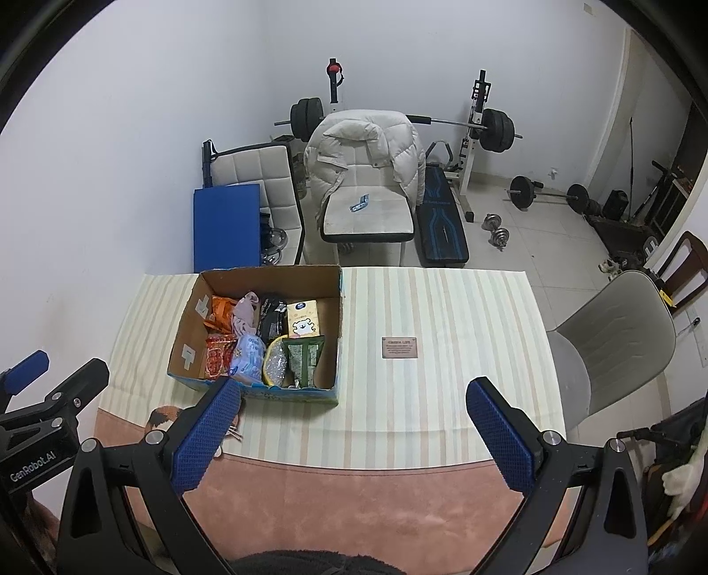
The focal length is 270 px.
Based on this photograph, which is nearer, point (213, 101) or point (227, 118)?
point (213, 101)

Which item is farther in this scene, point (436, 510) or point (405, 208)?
point (405, 208)

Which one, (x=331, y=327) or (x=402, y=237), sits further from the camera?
(x=402, y=237)

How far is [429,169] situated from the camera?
1.84m

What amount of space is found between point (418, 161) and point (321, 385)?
47.23 inches

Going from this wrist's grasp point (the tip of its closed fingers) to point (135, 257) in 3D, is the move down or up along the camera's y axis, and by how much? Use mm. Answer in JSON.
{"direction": "up", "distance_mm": 173}

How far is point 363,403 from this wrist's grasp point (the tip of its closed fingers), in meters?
0.41

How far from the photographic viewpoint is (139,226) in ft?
2.19

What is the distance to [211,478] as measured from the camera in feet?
1.34

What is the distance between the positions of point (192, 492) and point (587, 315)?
1.31 meters

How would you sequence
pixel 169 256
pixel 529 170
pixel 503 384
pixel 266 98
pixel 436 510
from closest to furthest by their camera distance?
1. pixel 436 510
2. pixel 503 384
3. pixel 169 256
4. pixel 266 98
5. pixel 529 170

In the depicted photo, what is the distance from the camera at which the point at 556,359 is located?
2.633 feet

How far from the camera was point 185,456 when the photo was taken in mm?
64

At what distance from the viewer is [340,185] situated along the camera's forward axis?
1.38m

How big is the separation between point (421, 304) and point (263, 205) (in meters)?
0.89

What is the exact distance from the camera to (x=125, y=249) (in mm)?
618

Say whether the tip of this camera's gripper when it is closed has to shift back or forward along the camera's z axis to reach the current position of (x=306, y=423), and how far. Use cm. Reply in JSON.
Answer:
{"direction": "forward", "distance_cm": 35.5}

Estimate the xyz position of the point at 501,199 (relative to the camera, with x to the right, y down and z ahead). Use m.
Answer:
(1.298, -0.877, 2.016)

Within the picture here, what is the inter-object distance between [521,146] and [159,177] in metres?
2.57

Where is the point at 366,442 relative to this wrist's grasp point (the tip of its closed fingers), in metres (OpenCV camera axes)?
(0.025, 0.228, 0.330)

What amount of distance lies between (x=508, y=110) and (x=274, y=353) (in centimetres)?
236.6

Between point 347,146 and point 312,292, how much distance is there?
3.188ft

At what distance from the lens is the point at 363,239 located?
1.22 meters

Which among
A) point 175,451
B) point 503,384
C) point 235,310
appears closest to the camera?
point 175,451

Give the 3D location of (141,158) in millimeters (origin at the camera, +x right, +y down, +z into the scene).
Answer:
(-690, -463, 600)

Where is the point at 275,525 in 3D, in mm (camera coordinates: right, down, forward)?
(-143, 420, 364)

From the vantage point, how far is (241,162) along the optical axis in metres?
1.00
